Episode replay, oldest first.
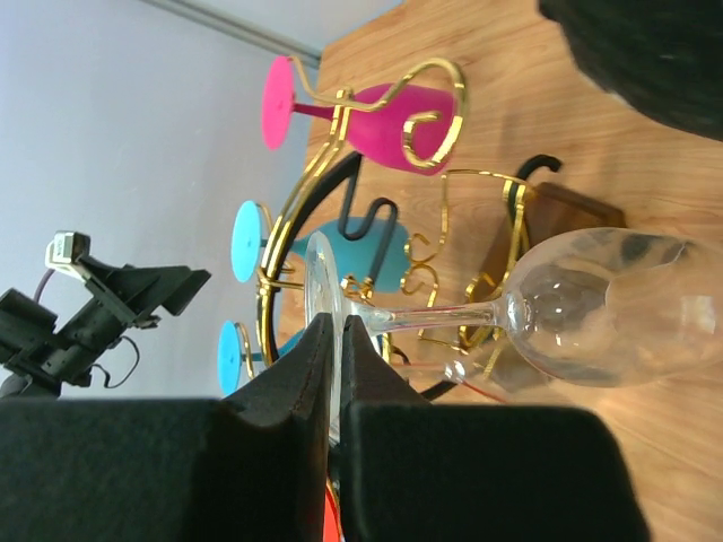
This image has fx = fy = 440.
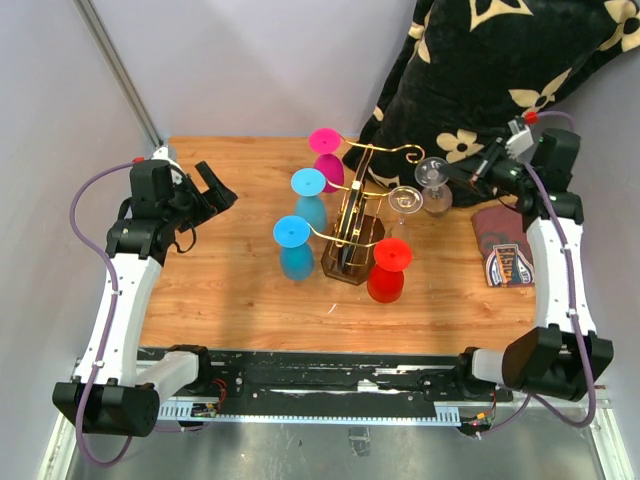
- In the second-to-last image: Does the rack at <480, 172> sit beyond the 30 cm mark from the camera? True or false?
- True
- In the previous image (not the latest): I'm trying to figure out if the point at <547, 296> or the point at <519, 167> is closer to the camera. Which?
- The point at <547, 296>
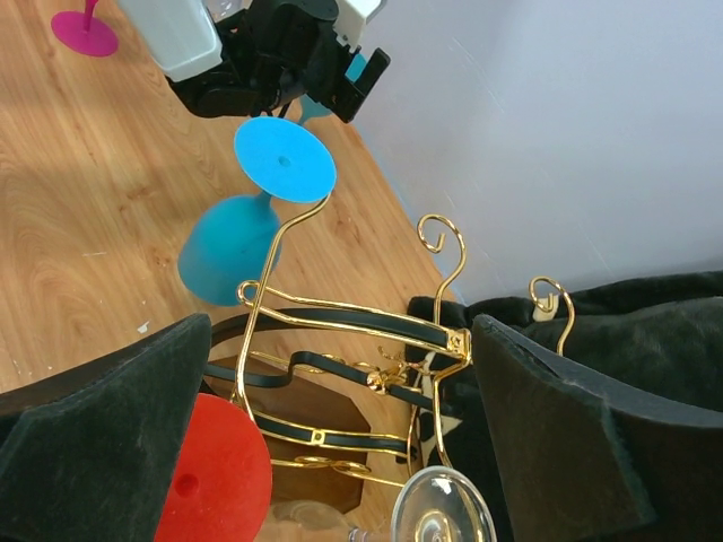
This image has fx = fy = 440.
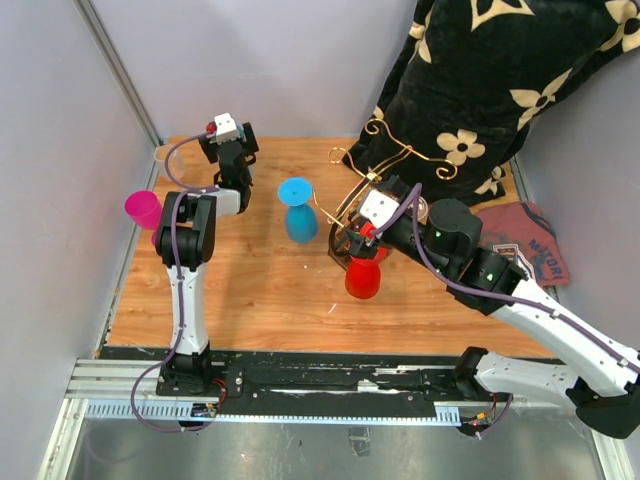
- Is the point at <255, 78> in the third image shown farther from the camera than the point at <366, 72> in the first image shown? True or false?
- False
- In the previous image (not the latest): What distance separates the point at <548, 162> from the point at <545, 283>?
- ~17.9 cm
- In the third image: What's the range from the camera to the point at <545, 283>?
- ~65.7 cm
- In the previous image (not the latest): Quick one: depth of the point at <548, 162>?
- ~60.8 cm
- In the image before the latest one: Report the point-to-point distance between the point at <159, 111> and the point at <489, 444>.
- ~57.6 cm
